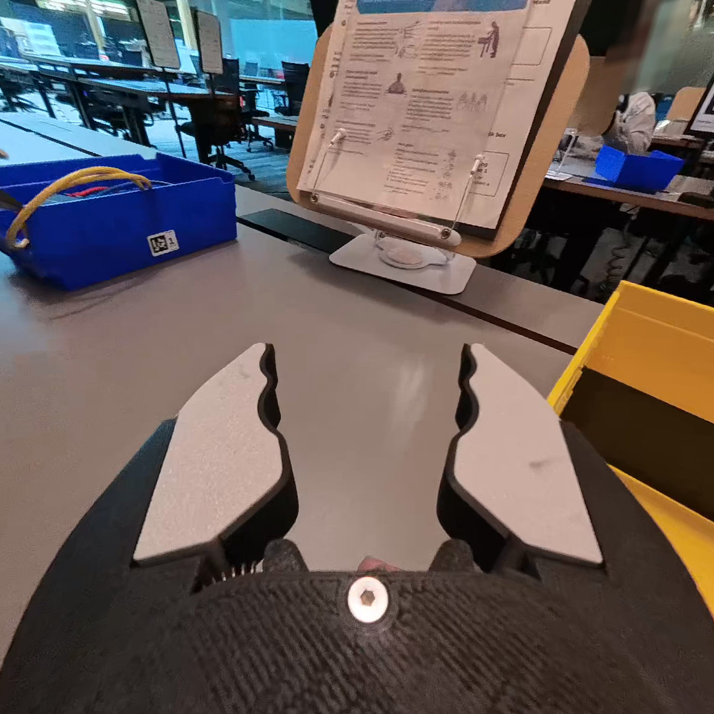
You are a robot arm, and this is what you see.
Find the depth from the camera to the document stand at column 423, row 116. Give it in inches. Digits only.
16.2

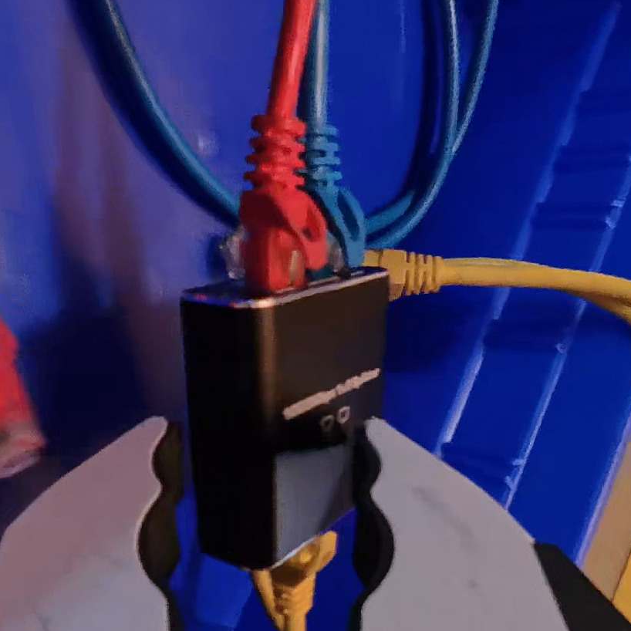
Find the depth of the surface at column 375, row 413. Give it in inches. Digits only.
5.7

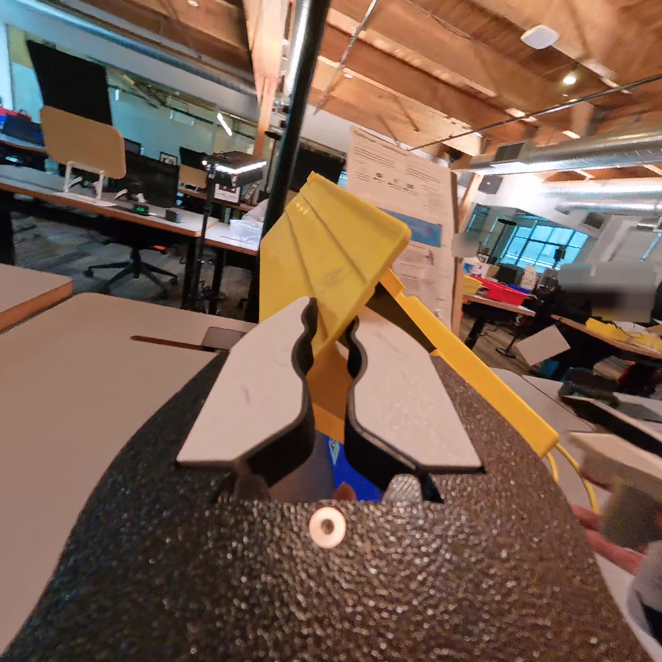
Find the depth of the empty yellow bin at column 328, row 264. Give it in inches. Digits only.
5.8

